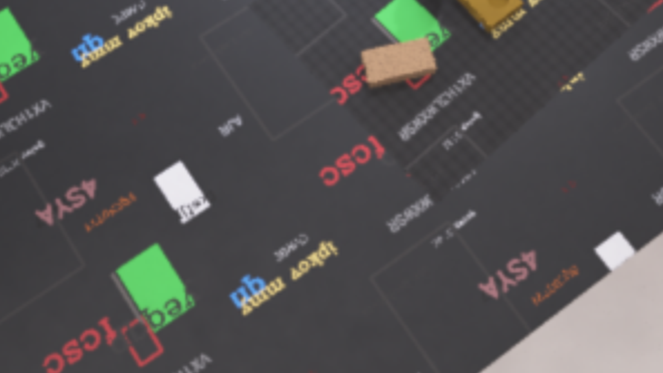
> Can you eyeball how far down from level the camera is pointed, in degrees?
76
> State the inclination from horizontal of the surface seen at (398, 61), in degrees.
1
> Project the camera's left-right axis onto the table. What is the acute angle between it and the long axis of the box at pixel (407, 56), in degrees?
12
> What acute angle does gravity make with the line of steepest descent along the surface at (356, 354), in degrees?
90
